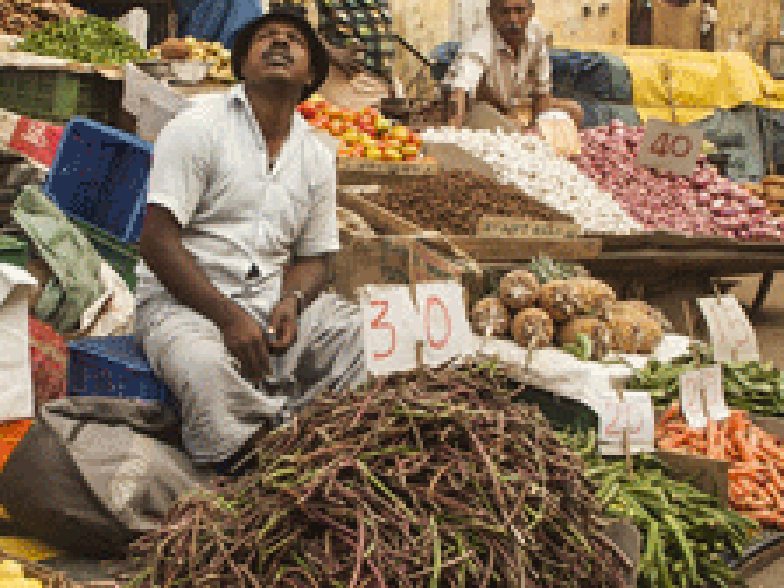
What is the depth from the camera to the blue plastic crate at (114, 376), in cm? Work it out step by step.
Edges: (66, 387), (174, 399)
True span parallel to the image plane ~ 36.8 cm
Span in pixels = sqrt((174 - 66)**2 + (399 - 387)**2) = 109 px
Focal length ~ 1310 px
Distance = focal length * true span / span in pixels = 1310 * 36.8 / 109 = 442.3 cm
